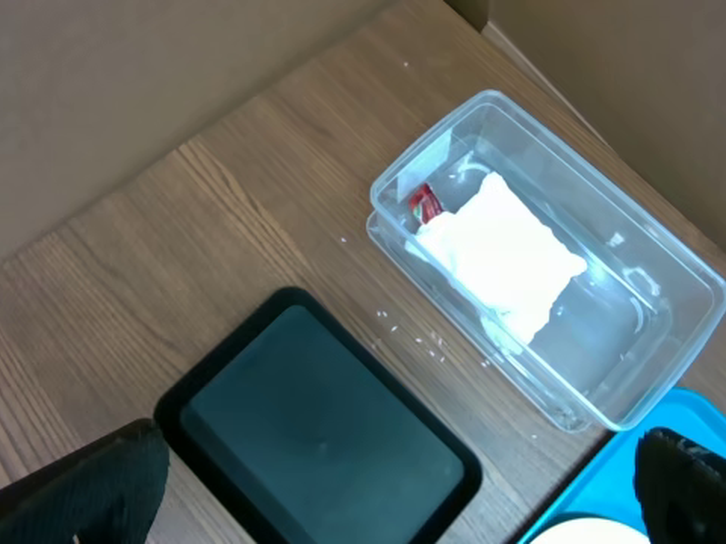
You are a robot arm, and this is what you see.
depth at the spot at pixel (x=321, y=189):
58 cm
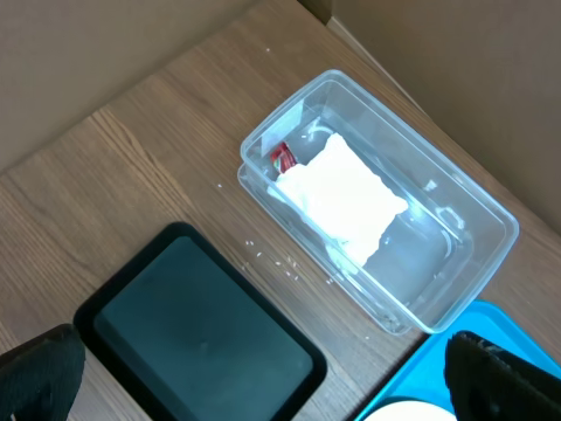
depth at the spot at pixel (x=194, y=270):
51 cm
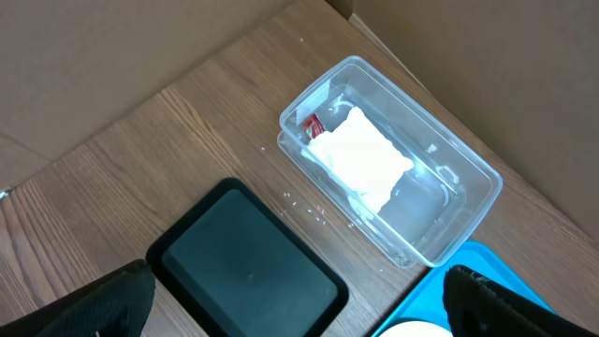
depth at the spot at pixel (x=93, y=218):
50 cm
